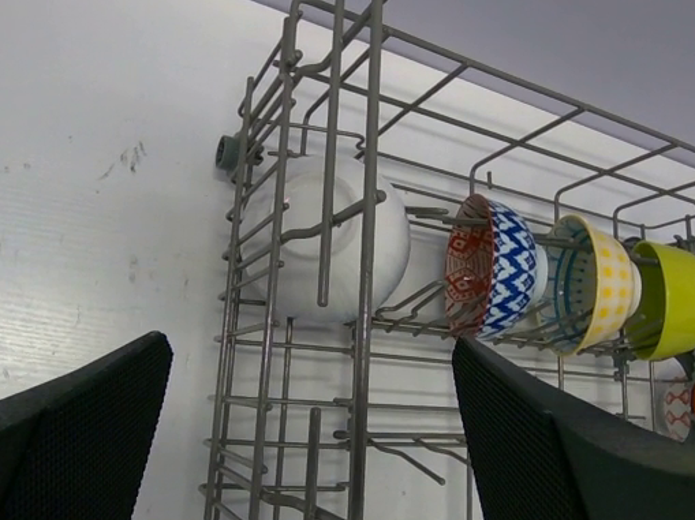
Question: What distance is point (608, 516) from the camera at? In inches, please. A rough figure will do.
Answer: 3 in

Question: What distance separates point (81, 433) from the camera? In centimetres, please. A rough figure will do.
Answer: 10 cm

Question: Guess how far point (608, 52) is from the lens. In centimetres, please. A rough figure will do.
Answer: 52 cm

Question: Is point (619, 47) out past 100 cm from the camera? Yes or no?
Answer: No

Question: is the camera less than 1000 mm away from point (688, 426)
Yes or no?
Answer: Yes

